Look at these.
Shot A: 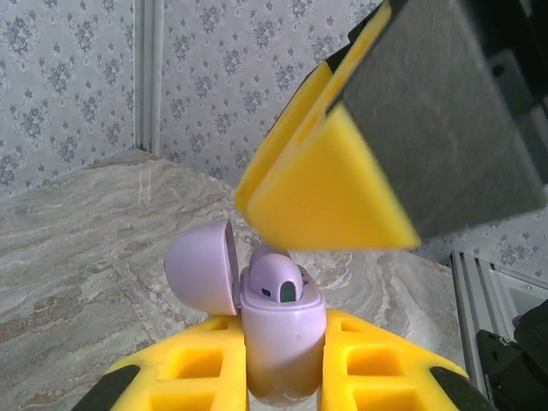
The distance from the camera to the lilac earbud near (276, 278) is eight centimetres.
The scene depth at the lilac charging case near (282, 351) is seven centimetres.
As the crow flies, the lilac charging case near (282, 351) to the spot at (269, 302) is one centimetre.
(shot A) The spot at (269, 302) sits seven centimetres from the camera.
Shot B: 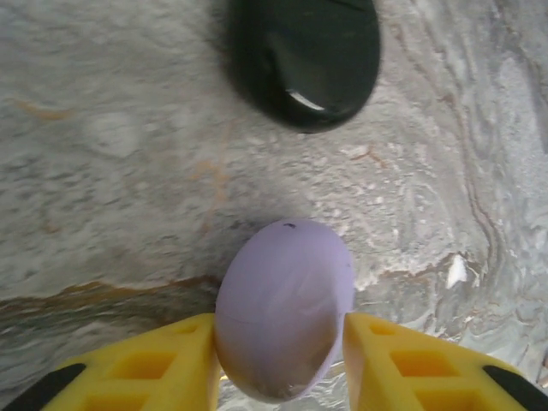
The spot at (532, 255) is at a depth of twenty-five centimetres.
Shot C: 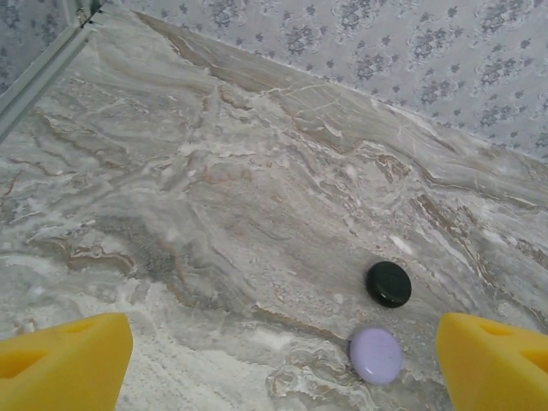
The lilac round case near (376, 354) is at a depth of thirty centimetres.
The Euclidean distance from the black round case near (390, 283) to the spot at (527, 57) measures forty centimetres.
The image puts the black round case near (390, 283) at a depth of thirty-five centimetres.
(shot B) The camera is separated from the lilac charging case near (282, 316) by seven centimetres.
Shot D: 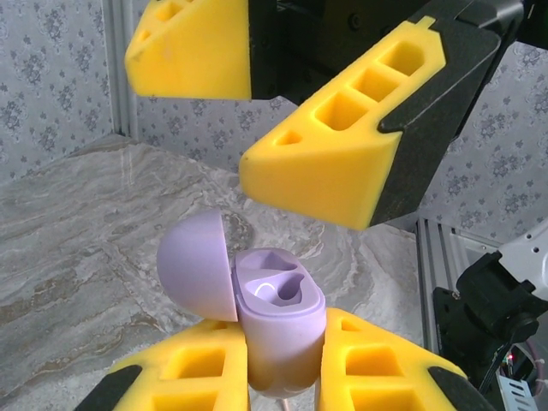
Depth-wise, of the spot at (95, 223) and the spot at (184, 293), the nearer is the spot at (184, 293).
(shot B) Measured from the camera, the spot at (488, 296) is twenty-one centimetres away.
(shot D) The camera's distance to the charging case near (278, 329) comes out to seven centimetres.
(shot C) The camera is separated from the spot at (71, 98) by thirty-seven centimetres.
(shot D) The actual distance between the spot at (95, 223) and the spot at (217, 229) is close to fifty-three centimetres.
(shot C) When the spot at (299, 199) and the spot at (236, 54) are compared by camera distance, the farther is the spot at (236, 54).
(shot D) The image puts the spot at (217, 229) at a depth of seven centimetres.
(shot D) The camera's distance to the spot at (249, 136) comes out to seventy-six centimetres.
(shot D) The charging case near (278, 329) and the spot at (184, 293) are two centimetres apart.
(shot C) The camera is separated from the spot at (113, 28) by forty-five centimetres.
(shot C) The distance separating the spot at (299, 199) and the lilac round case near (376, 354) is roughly eighteen centimetres.
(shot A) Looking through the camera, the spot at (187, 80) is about seventy-two centimetres away.
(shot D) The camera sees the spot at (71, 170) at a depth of sixty-three centimetres.
